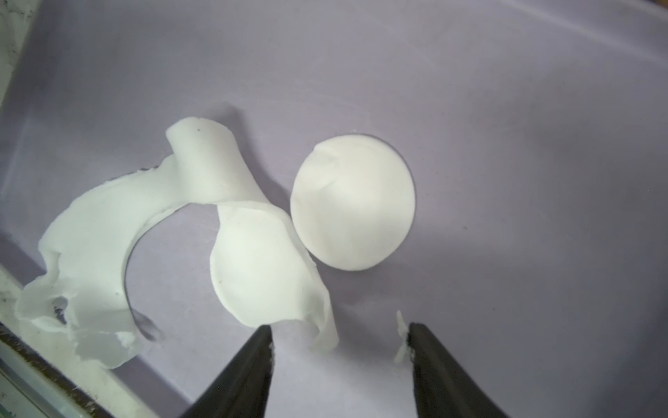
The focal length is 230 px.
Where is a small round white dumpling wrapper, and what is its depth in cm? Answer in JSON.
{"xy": [353, 190], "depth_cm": 12.1}
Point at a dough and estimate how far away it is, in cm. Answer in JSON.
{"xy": [87, 242], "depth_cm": 15.6}
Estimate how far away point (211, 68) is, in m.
0.14
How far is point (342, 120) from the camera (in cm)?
12.4
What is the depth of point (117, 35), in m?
0.15
